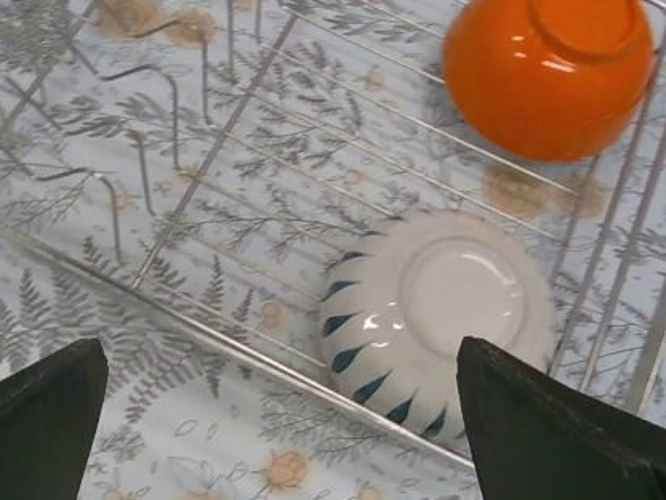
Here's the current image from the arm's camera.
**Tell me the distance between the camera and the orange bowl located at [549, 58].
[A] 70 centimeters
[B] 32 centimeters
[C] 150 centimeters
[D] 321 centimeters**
[B]

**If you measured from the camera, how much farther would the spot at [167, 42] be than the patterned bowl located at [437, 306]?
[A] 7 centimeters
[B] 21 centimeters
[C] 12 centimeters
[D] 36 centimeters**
[C]

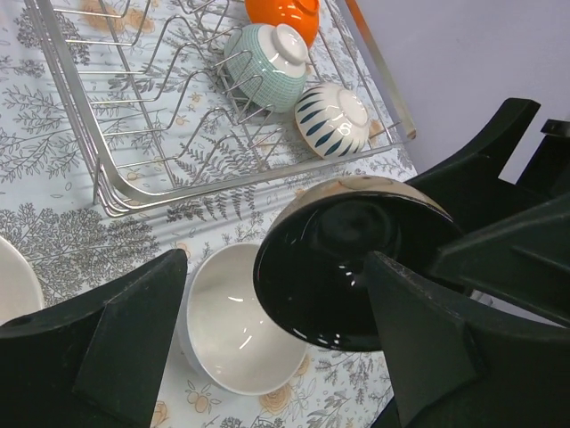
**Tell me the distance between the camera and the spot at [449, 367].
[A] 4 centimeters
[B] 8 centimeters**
[B]

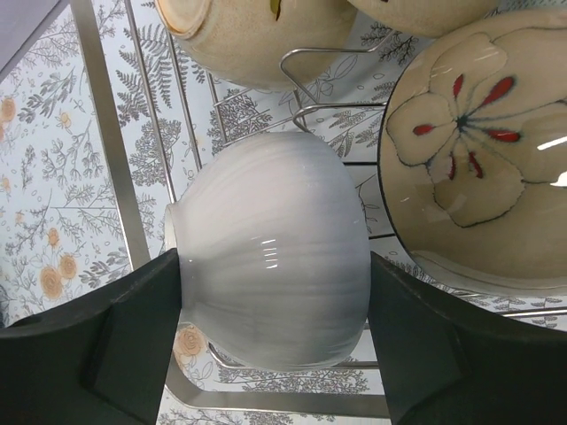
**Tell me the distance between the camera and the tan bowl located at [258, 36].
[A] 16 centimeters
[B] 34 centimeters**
[A]

